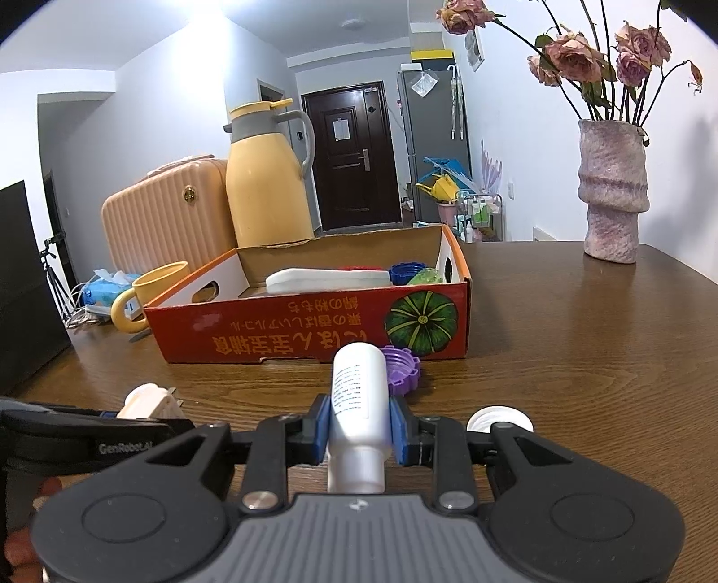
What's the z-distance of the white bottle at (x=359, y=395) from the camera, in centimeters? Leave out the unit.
13

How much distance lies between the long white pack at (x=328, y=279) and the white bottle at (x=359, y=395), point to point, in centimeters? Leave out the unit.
14

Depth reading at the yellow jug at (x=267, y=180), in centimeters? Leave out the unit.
49

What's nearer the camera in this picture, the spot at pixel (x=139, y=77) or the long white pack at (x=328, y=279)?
long white pack at (x=328, y=279)

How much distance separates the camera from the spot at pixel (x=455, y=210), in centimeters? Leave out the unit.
237

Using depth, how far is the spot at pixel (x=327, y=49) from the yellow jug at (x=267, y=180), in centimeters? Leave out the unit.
452

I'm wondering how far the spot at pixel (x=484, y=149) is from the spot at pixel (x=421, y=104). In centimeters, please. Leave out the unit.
87

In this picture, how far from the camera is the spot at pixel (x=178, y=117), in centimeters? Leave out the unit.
226

